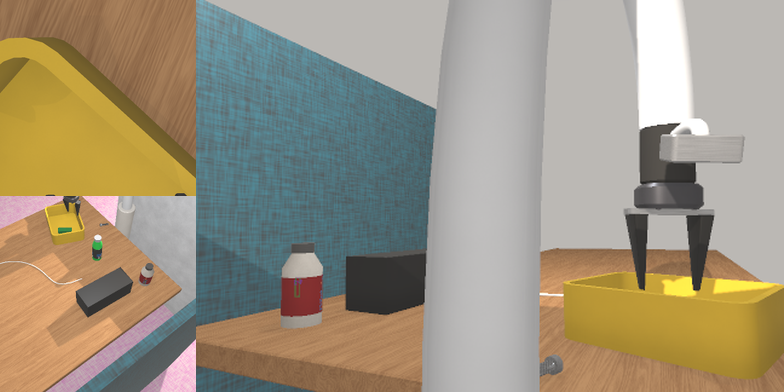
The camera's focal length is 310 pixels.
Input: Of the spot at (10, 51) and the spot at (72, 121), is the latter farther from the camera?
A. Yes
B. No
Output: A.
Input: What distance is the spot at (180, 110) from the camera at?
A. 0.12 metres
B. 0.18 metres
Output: B.
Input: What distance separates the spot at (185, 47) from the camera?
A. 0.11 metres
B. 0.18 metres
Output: B.
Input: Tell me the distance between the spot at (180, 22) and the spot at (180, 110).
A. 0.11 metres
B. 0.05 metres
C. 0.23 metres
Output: B.
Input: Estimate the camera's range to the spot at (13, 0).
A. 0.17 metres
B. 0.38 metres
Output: A.
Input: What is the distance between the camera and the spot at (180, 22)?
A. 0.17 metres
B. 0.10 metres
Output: A.
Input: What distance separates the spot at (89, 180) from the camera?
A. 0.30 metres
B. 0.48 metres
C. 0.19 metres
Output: C.
